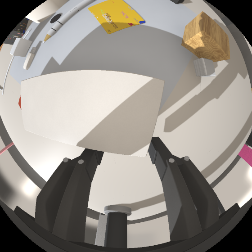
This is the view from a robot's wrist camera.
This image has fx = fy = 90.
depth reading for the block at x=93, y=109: 0.055 m.
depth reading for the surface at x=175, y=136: 0.120 m.
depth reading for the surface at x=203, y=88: 0.094 m.
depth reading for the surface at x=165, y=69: 0.089 m.
